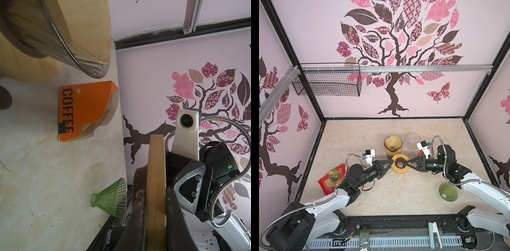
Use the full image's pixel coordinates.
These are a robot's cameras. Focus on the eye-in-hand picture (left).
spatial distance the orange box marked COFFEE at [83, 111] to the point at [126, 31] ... 62.2 cm
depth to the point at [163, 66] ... 74.6 cm
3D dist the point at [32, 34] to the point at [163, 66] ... 73.5 cm
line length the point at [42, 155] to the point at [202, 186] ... 27.6 cm
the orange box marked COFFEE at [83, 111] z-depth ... 31.6 cm
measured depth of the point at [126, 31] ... 74.2 cm
